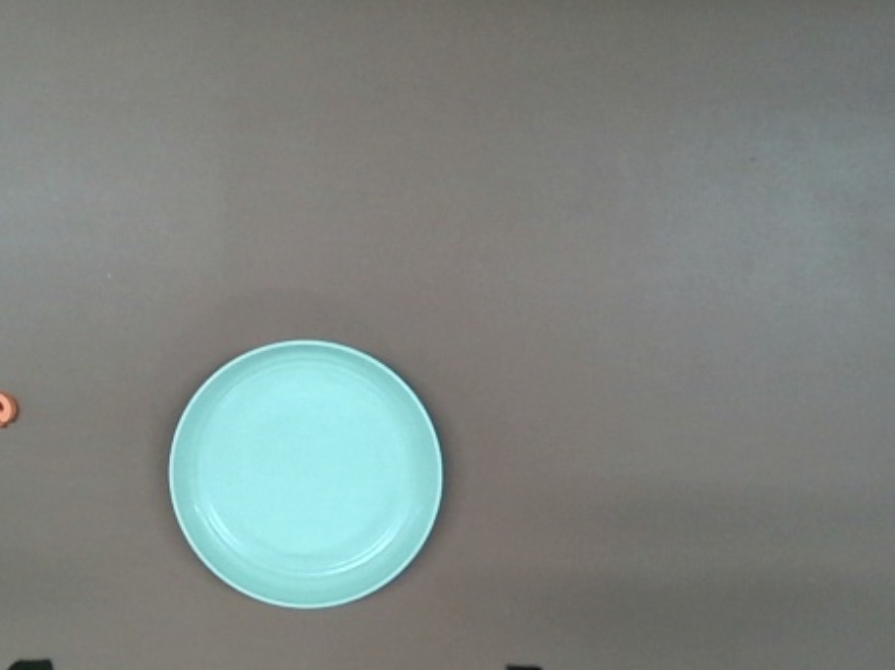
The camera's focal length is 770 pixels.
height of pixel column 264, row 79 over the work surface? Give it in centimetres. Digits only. 0.0
